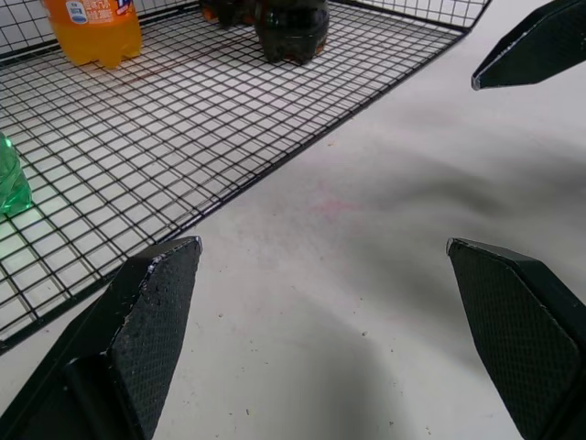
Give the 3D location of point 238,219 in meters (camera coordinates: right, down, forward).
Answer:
(-0.026, -0.001, 0.176)

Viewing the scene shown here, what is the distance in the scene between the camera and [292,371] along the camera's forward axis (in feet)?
0.407

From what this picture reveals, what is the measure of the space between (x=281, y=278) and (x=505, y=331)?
0.091m

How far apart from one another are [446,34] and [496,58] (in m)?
0.246

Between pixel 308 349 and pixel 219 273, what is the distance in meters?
0.050

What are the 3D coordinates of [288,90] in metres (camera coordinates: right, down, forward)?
(-0.002, -0.096, 0.265)

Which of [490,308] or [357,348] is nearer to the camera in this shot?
[490,308]

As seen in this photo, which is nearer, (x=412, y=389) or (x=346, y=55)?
(x=412, y=389)

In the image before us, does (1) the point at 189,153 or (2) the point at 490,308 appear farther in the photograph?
(1) the point at 189,153

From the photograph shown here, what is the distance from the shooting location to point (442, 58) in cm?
30.3

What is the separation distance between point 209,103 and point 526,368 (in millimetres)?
240

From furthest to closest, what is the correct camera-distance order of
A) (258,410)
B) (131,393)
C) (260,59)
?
1. (260,59)
2. (258,410)
3. (131,393)

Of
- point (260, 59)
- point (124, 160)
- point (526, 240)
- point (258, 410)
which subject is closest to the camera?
point (258, 410)

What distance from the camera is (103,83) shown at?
274 millimetres

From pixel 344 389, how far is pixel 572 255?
11.8 centimetres

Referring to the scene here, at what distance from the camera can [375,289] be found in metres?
0.146

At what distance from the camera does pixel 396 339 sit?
13.1cm

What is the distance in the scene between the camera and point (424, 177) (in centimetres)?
19.5

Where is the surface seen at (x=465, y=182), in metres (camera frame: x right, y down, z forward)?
(0.093, -0.020, 0.191)

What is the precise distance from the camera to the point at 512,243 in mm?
161

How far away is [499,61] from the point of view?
0.444 feet

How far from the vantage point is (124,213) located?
181 millimetres

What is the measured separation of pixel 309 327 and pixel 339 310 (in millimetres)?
14
